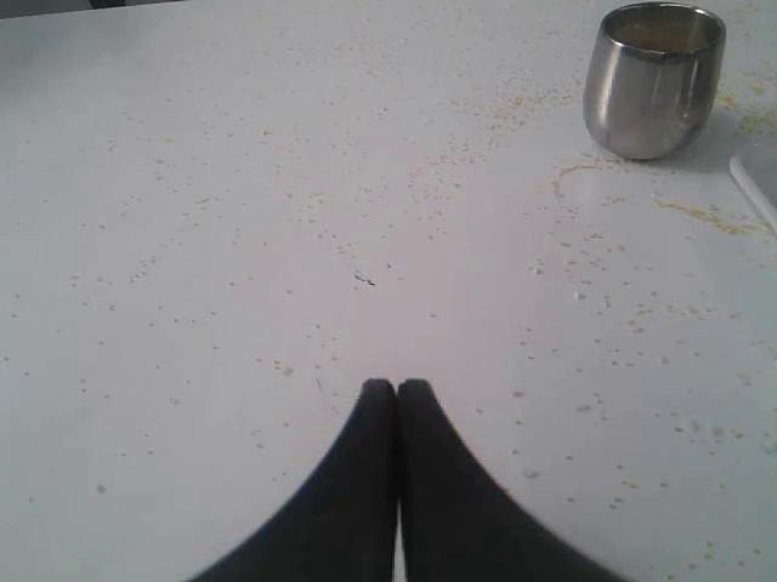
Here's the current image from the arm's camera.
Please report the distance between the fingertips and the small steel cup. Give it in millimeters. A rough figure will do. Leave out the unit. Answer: 291
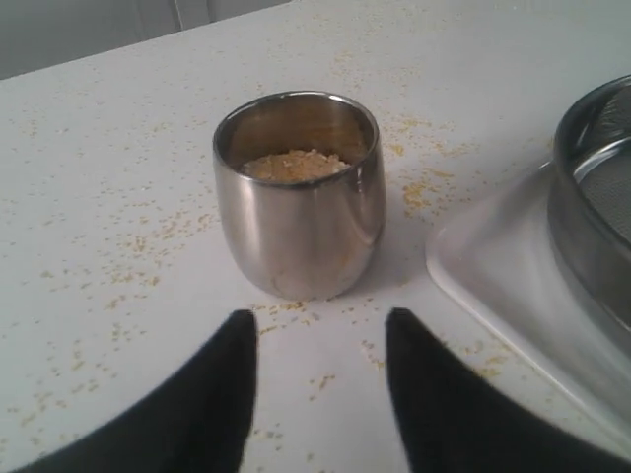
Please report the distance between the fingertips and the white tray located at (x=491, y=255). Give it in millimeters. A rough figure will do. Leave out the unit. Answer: 144
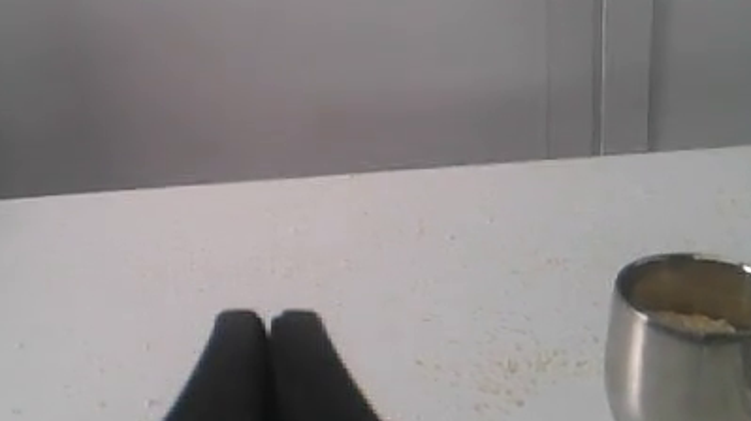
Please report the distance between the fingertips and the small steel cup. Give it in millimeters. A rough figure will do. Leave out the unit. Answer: 315
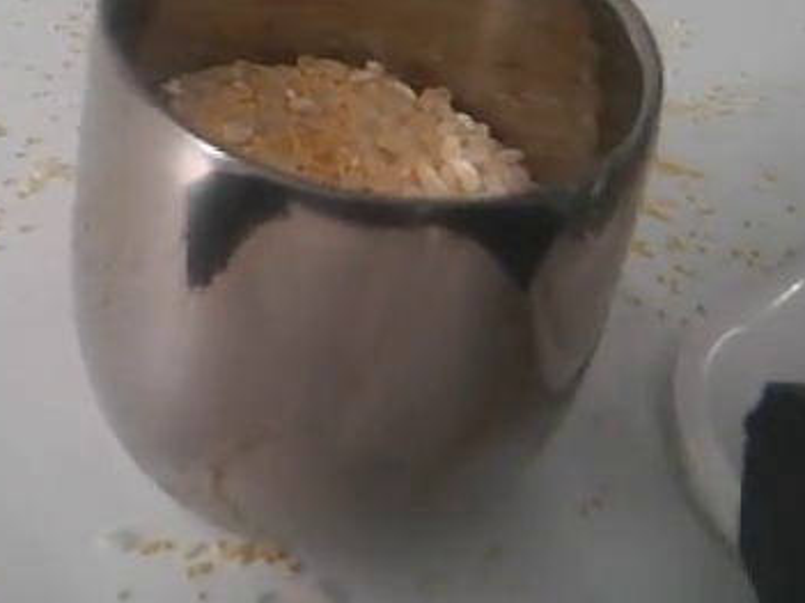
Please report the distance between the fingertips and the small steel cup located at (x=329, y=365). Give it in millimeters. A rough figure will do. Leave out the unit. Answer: 13
